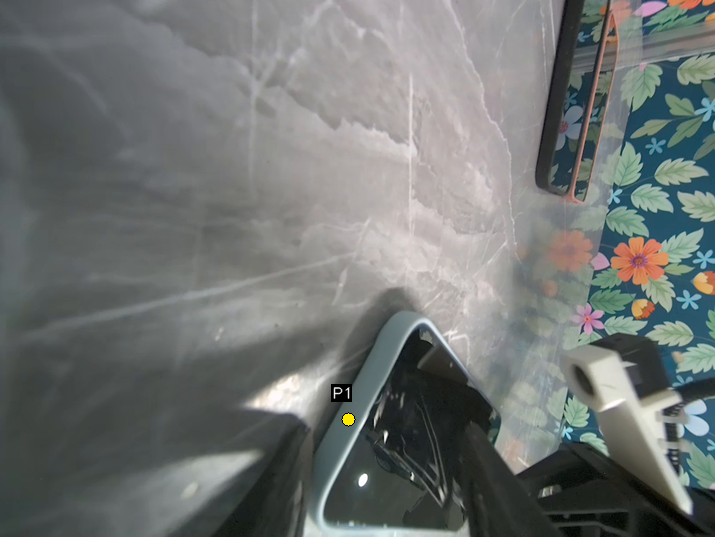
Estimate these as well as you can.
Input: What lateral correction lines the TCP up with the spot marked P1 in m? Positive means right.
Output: -0.013
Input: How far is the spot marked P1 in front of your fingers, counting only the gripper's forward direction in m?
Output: 0.007
